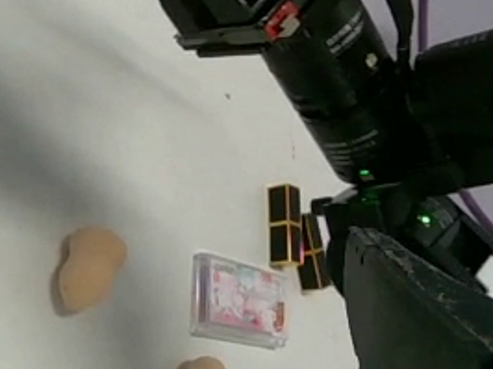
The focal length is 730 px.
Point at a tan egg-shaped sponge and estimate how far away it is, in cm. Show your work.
Pixel: (97, 251)
Opposite edges: (67, 308), (107, 228)
Span in the image = √((107 - 67)² + (308 - 228)²) = 89 px
True span ≈ 5.7 cm
Depth = focal length × true span / span in the image = 730 × 5.7 / 89 = 46.8 cm
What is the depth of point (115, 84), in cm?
55.4
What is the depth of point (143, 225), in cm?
54.7
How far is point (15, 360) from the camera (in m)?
0.437
